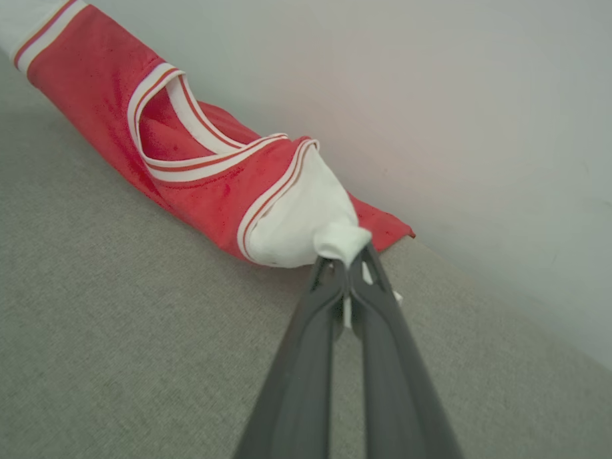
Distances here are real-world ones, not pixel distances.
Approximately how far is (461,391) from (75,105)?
0.372 meters

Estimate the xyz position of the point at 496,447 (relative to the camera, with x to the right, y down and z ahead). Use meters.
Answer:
(0.130, 0.151, 0.208)

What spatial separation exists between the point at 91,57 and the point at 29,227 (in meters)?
0.142

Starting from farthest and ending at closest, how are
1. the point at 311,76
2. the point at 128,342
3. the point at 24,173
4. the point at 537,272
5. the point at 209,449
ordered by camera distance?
the point at 311,76, the point at 537,272, the point at 24,173, the point at 128,342, the point at 209,449

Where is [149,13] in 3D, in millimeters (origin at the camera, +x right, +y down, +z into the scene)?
(-321, -446, 684)

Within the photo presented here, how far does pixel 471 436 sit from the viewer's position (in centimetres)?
21.0

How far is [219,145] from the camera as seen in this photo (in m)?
0.264

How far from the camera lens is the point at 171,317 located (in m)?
0.234

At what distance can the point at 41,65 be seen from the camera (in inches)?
10.37

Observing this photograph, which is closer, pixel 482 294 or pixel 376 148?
pixel 482 294

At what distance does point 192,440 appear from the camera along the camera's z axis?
0.188 metres

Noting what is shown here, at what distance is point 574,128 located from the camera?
1.066 feet

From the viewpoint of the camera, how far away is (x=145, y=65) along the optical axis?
0.282 metres

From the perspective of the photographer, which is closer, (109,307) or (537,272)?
(109,307)

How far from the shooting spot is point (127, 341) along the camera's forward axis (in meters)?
0.219

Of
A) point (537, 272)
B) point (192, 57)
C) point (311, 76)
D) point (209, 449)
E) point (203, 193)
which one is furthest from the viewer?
point (192, 57)

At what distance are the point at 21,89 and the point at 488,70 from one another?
1.770 feet

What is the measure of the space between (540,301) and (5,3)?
68.1 cm

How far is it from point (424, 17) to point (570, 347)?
40.2 centimetres

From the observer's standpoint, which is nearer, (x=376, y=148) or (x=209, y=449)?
(x=209, y=449)

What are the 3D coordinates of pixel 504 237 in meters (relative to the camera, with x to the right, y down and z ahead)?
(0.287, 0.011, 0.441)

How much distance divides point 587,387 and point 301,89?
0.533m

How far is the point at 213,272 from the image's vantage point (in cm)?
26.3
